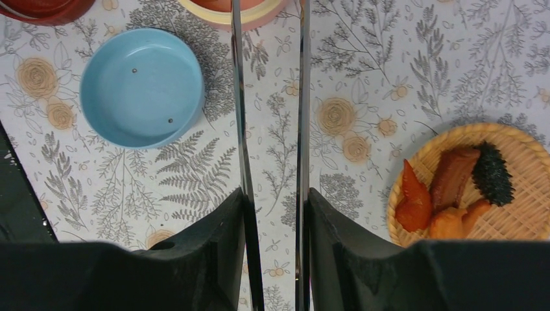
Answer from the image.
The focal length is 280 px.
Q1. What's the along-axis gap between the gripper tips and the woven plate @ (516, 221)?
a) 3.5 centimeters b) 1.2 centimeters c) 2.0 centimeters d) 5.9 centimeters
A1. d

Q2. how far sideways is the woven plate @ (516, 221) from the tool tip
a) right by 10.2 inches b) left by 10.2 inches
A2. a

